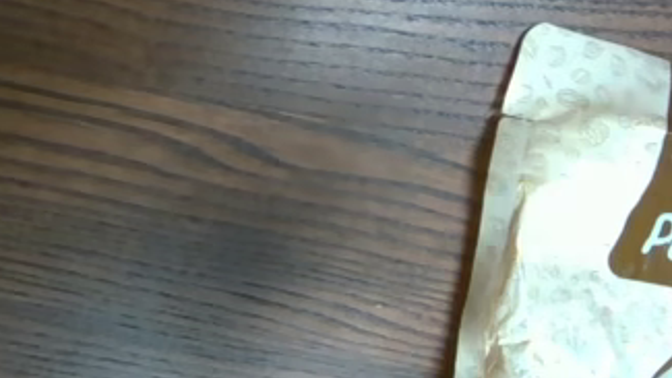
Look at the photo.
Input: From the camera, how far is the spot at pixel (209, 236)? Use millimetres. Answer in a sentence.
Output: The distance between the lens and the spot at pixel (209, 236) is 199 millimetres.
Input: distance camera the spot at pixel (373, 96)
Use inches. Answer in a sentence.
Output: Looking through the camera, the spot at pixel (373, 96) is about 7.6 inches away.
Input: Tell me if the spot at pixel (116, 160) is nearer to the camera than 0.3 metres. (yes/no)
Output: Yes.
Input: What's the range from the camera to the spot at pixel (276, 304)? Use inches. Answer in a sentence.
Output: Relative to the camera, the spot at pixel (276, 304) sits at a depth of 8.2 inches.
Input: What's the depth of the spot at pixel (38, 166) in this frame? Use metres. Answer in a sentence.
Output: In camera coordinates, the spot at pixel (38, 166) has a depth of 0.186 metres.
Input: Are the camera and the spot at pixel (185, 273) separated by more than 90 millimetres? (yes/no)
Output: Yes.
